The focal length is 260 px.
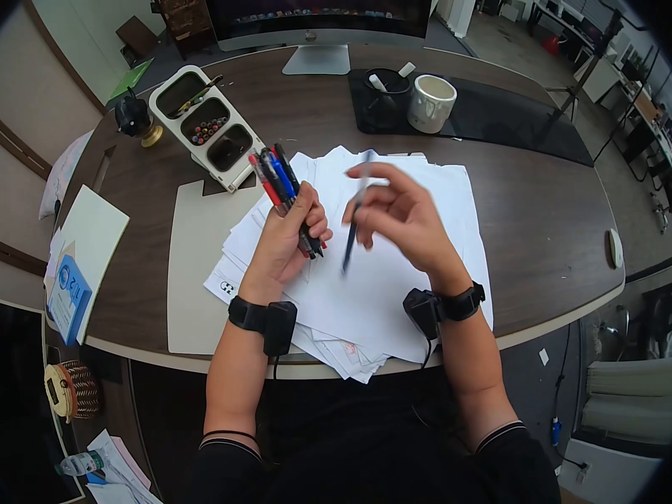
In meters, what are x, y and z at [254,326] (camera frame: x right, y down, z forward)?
(-0.099, 0.091, 0.295)

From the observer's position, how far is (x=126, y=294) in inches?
14.12

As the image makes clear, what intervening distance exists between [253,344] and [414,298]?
0.670 ft

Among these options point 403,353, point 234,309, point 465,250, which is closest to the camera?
point 234,309

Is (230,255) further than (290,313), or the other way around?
(230,255)

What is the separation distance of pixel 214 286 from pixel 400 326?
0.290 meters

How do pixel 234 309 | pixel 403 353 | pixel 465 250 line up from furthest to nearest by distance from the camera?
1. pixel 465 250
2. pixel 403 353
3. pixel 234 309

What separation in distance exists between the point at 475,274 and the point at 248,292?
0.340 m

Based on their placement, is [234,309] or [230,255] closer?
[234,309]

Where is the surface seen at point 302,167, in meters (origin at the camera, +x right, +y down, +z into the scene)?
(-0.056, -0.145, 0.423)

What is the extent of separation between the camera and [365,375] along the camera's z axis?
0.339 meters

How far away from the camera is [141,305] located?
35.8 cm

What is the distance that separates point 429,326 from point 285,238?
0.662 feet

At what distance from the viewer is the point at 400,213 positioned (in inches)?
10.51

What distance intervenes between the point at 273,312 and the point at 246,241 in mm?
157

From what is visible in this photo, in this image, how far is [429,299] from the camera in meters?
0.272

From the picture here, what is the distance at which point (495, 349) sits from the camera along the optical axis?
0.291m

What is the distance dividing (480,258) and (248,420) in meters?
0.433

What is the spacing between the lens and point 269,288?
0.302 meters

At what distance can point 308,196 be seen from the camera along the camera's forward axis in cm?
27.7

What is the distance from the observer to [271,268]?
0.295 m

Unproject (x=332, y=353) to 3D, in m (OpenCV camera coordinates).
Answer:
(-0.004, 0.142, 0.344)

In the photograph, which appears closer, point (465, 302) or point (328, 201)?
point (465, 302)
